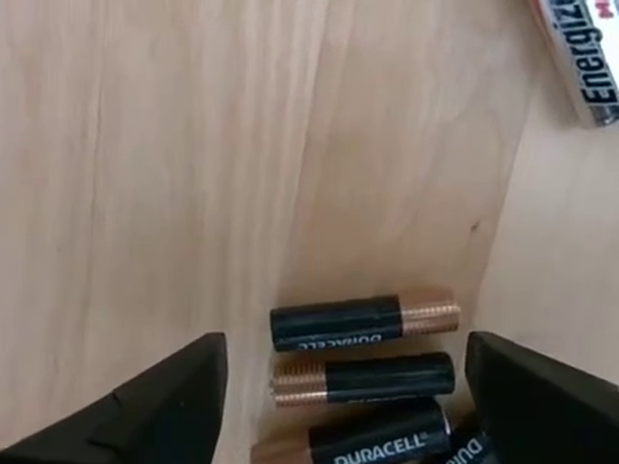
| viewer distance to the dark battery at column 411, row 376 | 10.9 cm |
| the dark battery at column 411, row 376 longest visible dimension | 4.2 cm |
